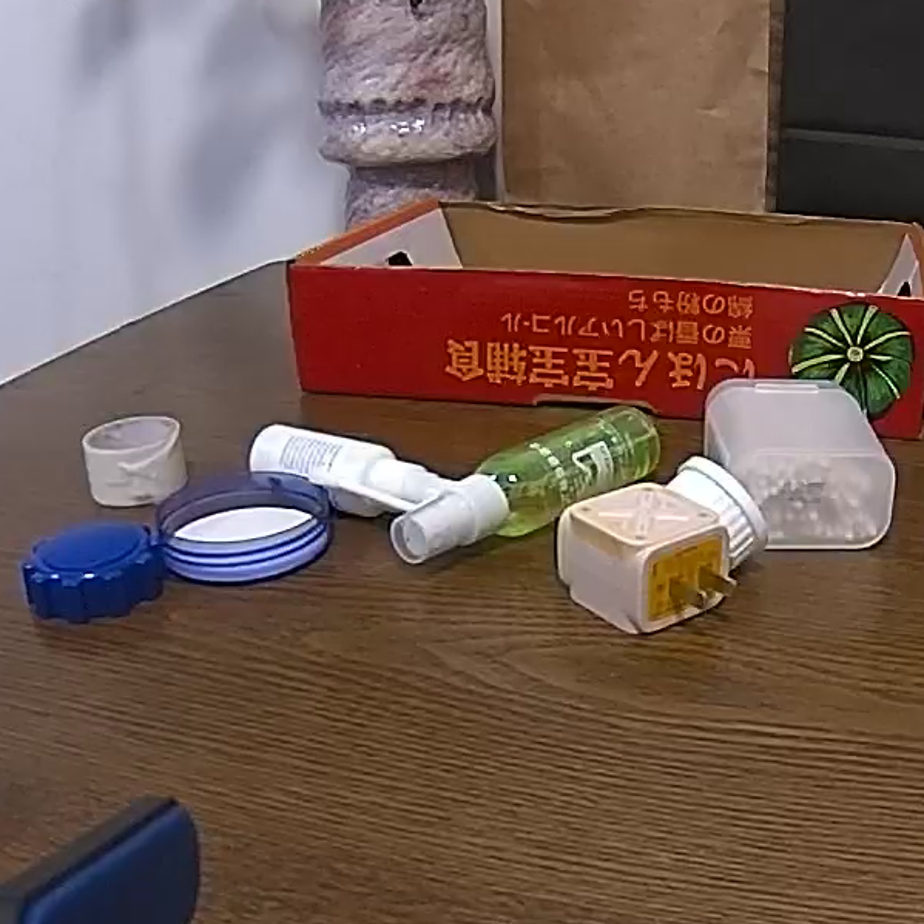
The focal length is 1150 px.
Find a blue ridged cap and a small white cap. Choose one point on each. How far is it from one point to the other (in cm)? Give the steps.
Blue ridged cap: at (90, 569), depth ≈ 37.6 cm
Small white cap: at (698, 478), depth ≈ 39.4 cm
Difference across the image ≈ 21.4 cm
Depth difference = 39.4 - 37.6 = 1.8 cm
Total distance = √(difference across the image² + depth difference²) = √(21.4² + 1.8²) = 21.5 cm
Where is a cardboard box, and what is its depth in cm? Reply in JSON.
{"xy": [517, 306], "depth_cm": 55.0}
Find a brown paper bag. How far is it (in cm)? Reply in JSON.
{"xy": [637, 40], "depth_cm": 75.9}
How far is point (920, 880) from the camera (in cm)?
26.2
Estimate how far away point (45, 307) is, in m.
1.077
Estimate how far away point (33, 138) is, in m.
1.002
